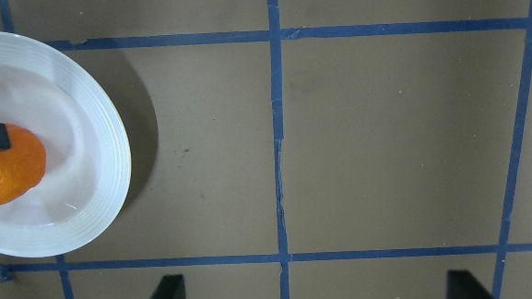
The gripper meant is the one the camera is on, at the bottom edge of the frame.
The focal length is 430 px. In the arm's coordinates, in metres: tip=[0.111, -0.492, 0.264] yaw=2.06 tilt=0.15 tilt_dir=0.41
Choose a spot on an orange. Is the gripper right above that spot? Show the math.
Orange: pixel (16, 169)
Going straight down, the gripper lands at: (297, 120)
Error right in the image ≈ -0.248 m
Error up in the image ≈ -0.025 m
Image right, in the arm's axes = (cos(yaw), sin(yaw)) = (cos(2.06), sin(2.06)) = (-0.470, 0.883)
Image up, in the arm's axes = (-sin(yaw), cos(yaw)) = (-0.883, -0.470)
Move = error right × image right + error up × image up = -0.248 × (-0.470, 0.883) + (-0.025) × (-0.883, -0.470) = (0.139, -0.207) m
Target = tip + move = (0.111, -0.492) + (0.139, -0.207) = (0.250, -0.699) m
Distance to move = √(0.139² + (-0.207)²) = 0.249 m
Lined up (within 0.02 m)? 0.249 ≥ 0.02, so no
